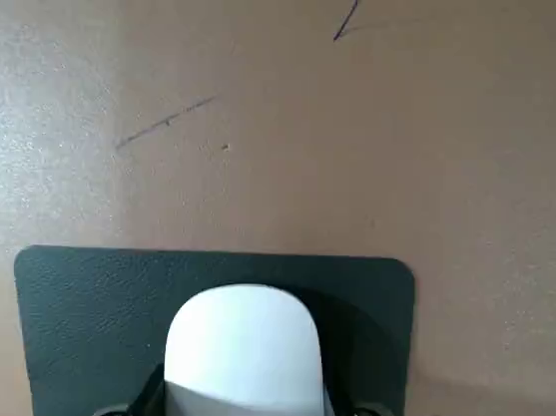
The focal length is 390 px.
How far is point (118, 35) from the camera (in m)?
0.139
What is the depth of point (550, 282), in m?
0.139
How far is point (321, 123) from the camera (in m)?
0.137
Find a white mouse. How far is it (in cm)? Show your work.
Pixel: (246, 413)
Opposite edges: (166, 384), (321, 380)
Apparent size = √((321 − 166)² + (384 − 380)²) = 155 px
Real size ≈ 5.3 cm
Depth = focal length × real size / apparent size = 390 × 5.3 / 155 = 13.3 cm
